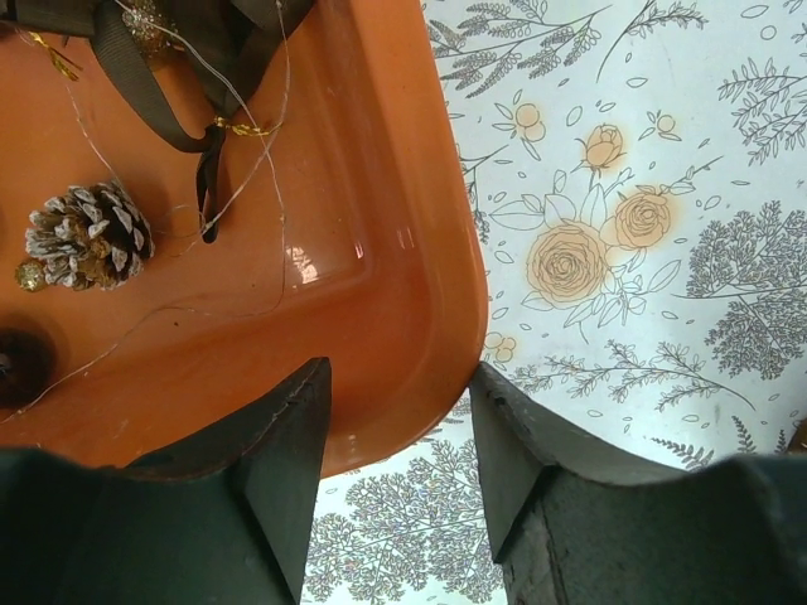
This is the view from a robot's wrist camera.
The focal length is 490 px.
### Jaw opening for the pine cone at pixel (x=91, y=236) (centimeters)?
4.2 centimeters.

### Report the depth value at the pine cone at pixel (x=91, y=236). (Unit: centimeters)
19.9 centimeters.

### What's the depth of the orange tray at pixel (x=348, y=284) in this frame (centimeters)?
23.5 centimeters.

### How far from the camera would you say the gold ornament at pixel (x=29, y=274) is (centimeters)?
22.0 centimeters.

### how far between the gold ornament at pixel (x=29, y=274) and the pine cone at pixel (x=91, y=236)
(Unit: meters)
0.049 meters.

